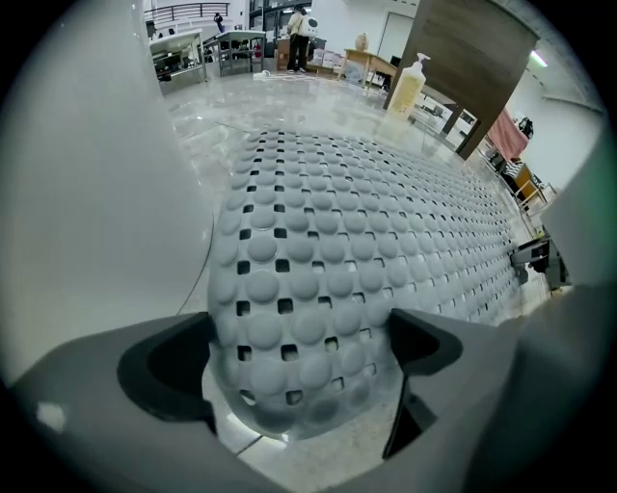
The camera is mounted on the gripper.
Operator: What's farther from the viewpoint: point <227, 142> or point <429, 293>?
Robot: Point <227, 142> is farther.
Operator: Estimate the distance from the camera to point <325, 214>.
Robot: Point <325, 214> sits about 11.6 cm away.
Operator: Give me the depth of the mat at <288, 319>.
Robot: Its depth is about 10.1 cm.
